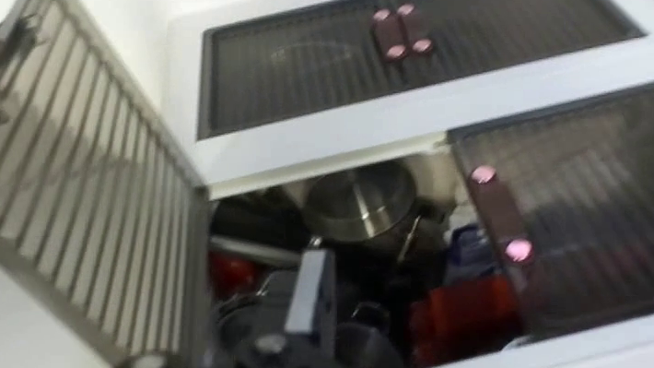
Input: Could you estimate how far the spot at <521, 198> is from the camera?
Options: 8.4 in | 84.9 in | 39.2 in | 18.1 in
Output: 18.1 in
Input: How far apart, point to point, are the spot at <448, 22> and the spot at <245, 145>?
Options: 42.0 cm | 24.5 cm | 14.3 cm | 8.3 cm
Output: 24.5 cm
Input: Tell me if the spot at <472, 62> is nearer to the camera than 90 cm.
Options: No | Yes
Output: Yes
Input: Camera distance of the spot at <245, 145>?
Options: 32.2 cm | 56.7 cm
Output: 56.7 cm
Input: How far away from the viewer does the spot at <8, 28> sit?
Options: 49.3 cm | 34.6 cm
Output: 34.6 cm
